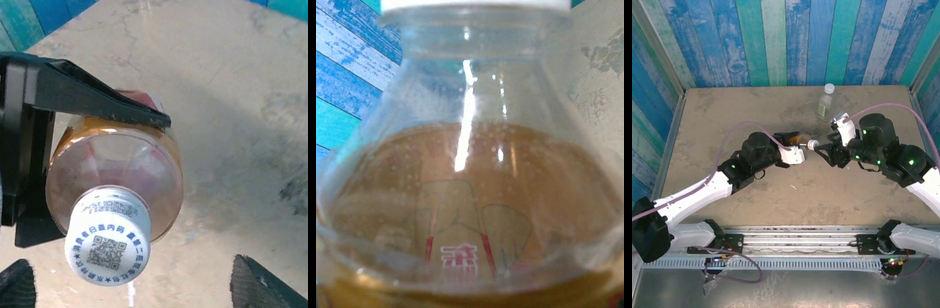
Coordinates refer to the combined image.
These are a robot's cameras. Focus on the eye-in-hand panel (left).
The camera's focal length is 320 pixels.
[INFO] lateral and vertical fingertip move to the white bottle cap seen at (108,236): Left: 0.008 meters; up: 0.002 meters.
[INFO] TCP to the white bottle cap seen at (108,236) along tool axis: 0.014 meters.
